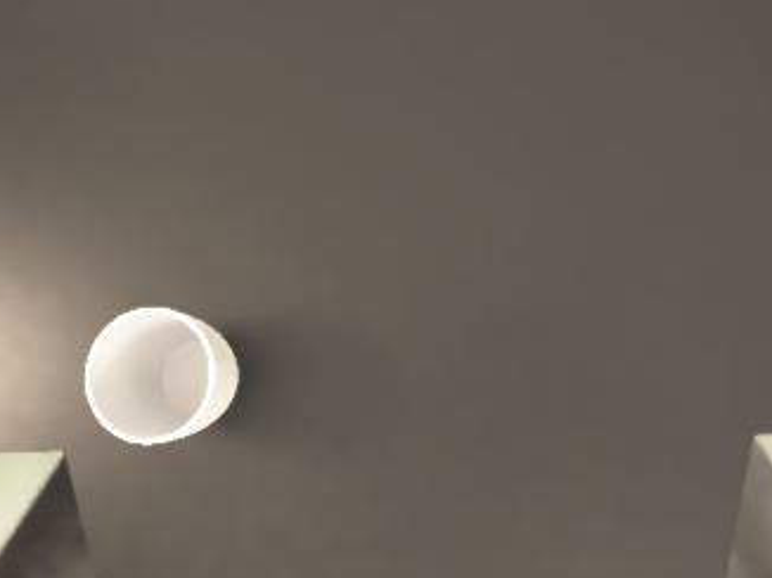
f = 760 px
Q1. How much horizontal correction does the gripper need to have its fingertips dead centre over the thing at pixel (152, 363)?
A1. ~14.6 centimeters

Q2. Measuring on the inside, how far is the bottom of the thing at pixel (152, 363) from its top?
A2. ~5.3 centimeters

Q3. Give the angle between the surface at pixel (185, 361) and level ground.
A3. ~1 degree

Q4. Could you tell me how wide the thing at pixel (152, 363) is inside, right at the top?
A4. ~5.5 centimeters

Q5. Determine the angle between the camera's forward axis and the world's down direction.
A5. ~12 degrees

